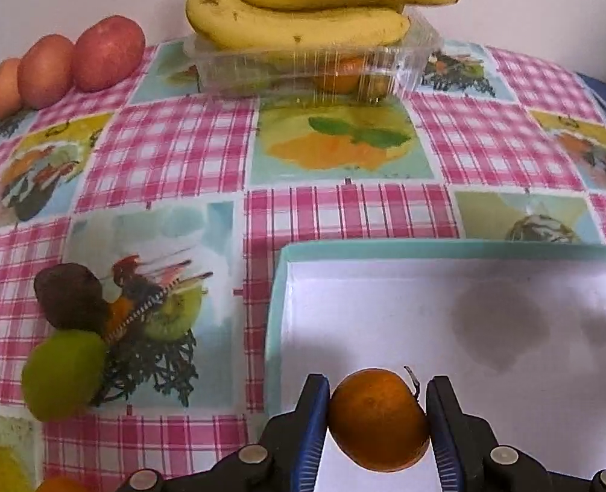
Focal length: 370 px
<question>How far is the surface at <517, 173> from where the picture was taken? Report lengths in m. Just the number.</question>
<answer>0.226</answer>
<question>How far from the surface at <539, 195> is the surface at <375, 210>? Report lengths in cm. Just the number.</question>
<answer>12.0</answer>
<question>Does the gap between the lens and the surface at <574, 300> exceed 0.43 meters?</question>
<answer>No</answer>
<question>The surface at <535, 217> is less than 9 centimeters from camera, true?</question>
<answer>No</answer>
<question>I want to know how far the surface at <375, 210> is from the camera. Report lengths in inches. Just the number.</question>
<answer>8.2</answer>
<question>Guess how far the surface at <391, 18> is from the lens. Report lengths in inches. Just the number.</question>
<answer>9.4</answer>
